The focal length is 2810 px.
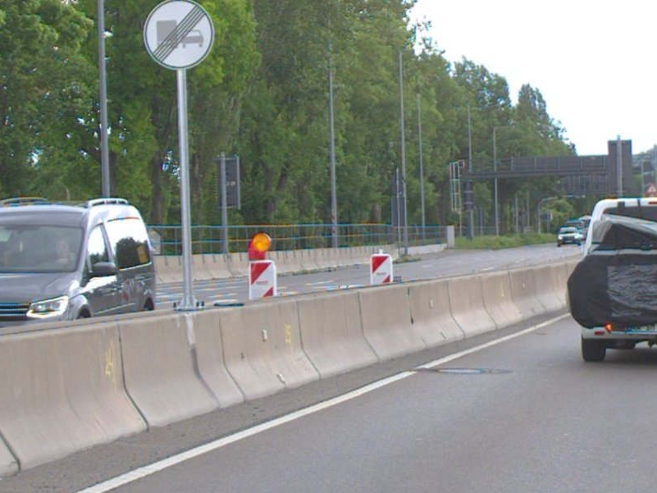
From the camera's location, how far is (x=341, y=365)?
27663mm

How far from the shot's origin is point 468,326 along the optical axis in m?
36.2

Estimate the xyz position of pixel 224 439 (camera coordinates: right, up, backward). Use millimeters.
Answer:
(-732, -1348, -19758)

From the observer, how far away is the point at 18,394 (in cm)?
1721

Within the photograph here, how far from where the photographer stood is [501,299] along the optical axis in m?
40.3

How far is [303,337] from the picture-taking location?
26.4 m

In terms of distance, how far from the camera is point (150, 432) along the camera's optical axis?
19902 mm

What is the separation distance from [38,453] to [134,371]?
314cm

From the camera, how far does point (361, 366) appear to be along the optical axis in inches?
1118

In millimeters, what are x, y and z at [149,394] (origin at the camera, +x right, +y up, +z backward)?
(-1307, -1078, -20556)

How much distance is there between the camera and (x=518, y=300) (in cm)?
4204

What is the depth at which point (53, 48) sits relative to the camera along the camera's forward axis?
65.8 m

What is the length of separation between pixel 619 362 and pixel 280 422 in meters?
10.4

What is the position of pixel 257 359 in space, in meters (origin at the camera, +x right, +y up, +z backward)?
(-0.61, -0.98, -24.46)
